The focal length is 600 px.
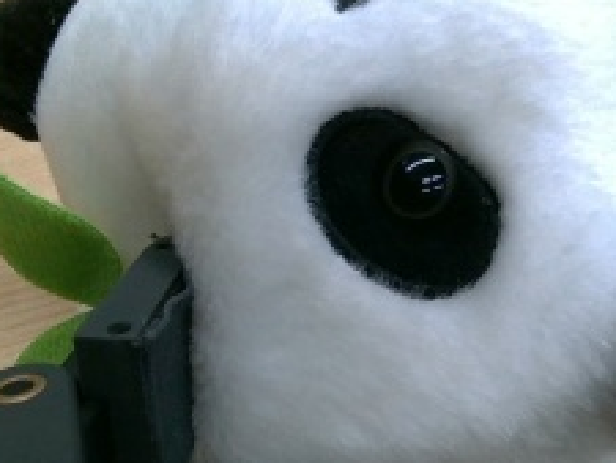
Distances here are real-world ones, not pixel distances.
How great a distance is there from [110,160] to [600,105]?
0.243ft

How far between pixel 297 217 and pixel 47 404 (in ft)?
0.119

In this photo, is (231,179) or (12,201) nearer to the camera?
(231,179)

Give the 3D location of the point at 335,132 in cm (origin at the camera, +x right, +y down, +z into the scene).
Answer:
(0.4, -1.2, 7.7)

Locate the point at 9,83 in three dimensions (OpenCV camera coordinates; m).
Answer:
(-0.054, -0.027, 0.112)

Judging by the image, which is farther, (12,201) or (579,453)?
(12,201)

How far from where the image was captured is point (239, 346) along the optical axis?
0.265ft

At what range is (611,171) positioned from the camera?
0.263 feet

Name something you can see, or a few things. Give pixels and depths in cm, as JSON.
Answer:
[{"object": "green leaf", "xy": [42, 239], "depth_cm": 10.9}]

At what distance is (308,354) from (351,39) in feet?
0.149

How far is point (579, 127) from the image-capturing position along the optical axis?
84 millimetres

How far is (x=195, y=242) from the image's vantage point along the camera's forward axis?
8.4cm

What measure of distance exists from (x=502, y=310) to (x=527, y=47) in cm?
3.8

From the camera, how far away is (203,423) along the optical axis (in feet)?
0.275

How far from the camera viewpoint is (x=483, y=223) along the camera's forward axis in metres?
0.075

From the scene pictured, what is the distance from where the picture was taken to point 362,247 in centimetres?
7.8

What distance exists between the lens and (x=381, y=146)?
78mm
